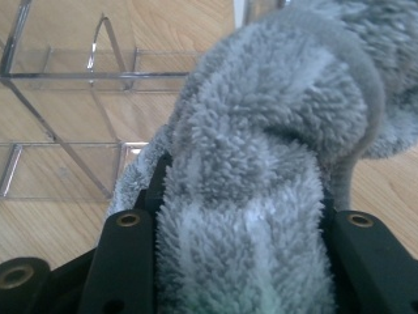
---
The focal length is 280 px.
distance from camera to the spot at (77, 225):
18 cm
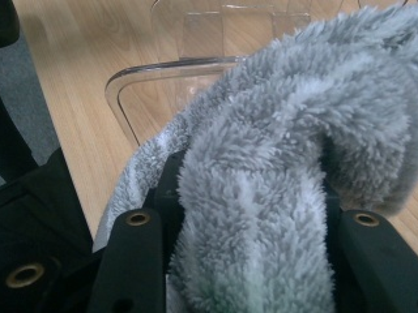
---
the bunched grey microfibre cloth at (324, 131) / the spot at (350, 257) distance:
3 cm
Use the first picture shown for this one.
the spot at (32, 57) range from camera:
25 cm
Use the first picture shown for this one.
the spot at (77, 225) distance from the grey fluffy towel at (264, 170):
16 cm
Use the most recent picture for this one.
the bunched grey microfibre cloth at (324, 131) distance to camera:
8 cm
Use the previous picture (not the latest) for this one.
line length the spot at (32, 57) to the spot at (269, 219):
28 cm
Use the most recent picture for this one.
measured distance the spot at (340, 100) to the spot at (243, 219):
4 cm
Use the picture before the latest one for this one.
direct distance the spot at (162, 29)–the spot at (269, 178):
25 cm
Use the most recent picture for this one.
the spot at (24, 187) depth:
34 cm
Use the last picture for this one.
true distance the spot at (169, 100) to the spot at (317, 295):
24 cm
